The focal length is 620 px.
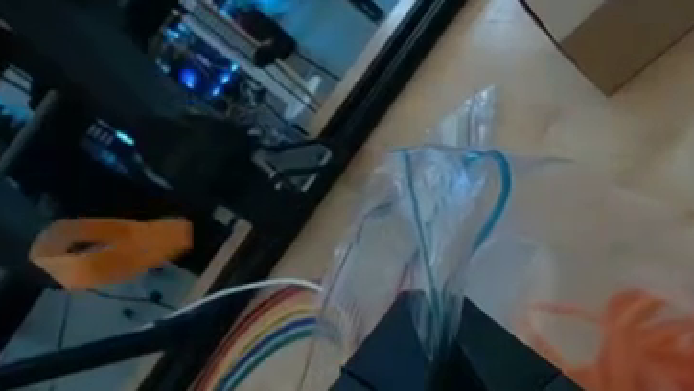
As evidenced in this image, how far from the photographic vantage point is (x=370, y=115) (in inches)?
25.36

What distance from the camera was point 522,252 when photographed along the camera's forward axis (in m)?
0.366

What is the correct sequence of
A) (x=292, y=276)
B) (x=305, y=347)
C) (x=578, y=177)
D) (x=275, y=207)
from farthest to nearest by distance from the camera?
1. (x=275, y=207)
2. (x=292, y=276)
3. (x=305, y=347)
4. (x=578, y=177)

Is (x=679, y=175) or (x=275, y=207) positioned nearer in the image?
(x=679, y=175)

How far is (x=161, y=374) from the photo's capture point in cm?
64.5

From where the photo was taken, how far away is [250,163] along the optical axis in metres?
0.614

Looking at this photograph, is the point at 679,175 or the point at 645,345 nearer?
the point at 645,345

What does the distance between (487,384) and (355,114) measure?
59.9 centimetres

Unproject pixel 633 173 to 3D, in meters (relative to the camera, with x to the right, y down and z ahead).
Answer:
(0.156, -0.012, 0.333)

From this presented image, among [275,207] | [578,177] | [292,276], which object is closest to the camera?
[578,177]

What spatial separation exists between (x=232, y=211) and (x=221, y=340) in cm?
13.2

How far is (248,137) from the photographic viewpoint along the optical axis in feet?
2.004

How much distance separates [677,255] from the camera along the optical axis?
0.926ft

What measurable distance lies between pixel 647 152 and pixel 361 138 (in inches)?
13.55

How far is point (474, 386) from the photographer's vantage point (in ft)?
0.235

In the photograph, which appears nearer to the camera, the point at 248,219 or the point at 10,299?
the point at 248,219

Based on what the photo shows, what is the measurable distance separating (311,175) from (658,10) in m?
0.362

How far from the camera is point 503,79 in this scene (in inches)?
19.57

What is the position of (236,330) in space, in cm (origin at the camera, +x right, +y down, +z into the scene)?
(-10.8, 13.4, 61.4)

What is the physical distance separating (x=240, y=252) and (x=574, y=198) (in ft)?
1.376

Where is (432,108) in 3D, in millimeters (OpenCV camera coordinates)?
(78, -79, 567)

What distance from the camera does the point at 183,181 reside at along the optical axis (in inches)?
23.26

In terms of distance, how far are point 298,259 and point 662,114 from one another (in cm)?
35.9
